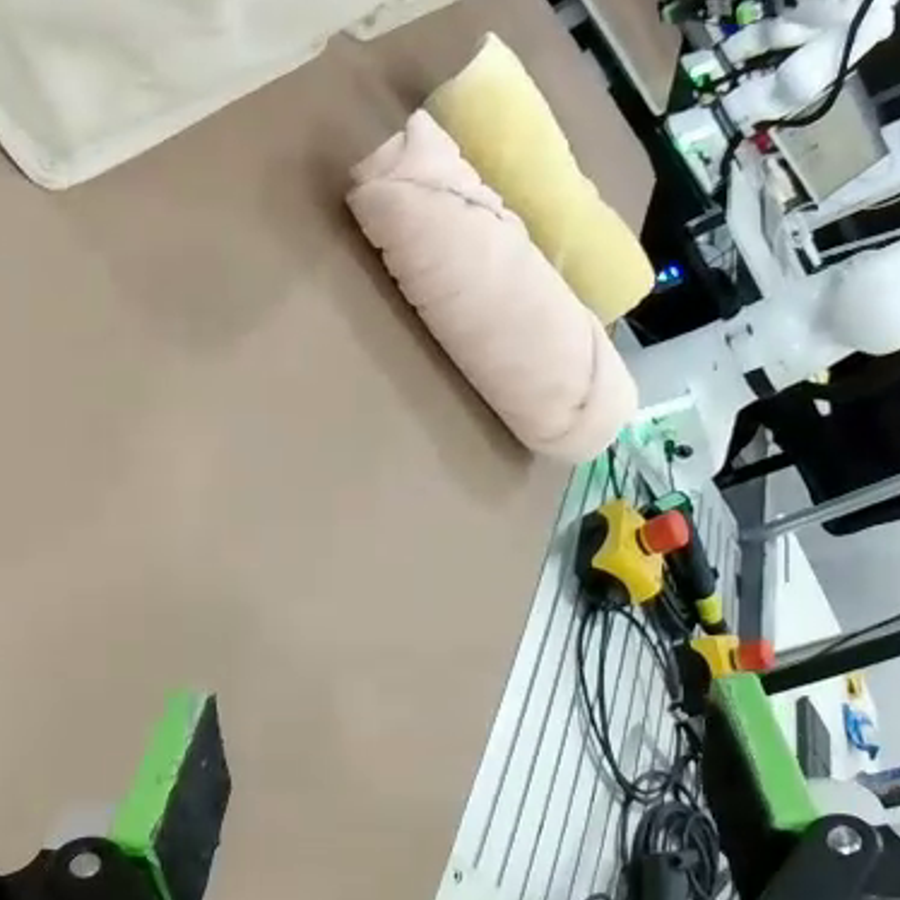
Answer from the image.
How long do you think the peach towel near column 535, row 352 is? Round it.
close to 21 centimetres
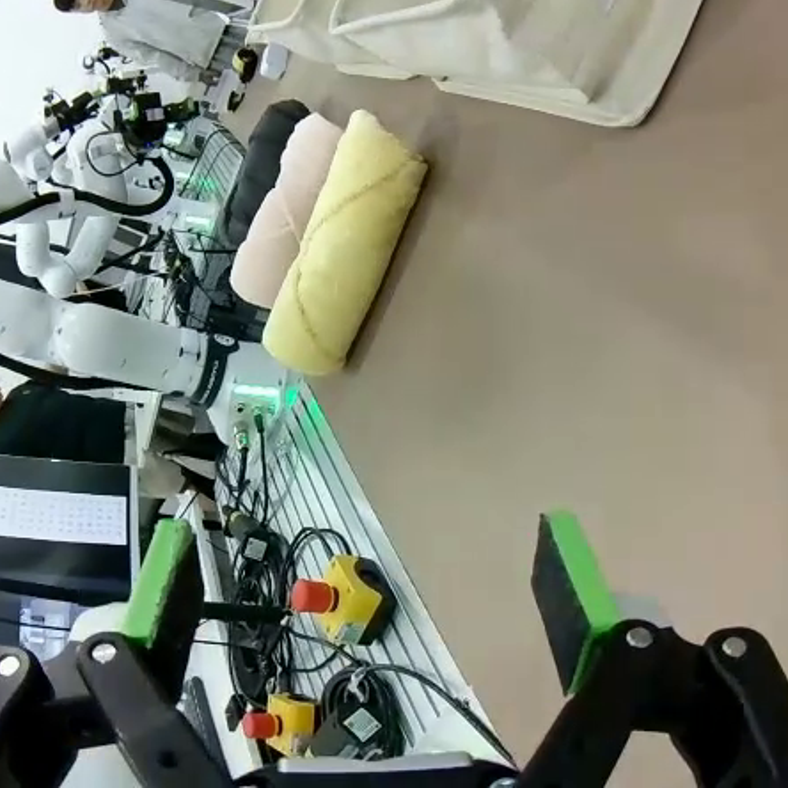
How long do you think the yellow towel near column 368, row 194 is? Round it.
close to 22 centimetres
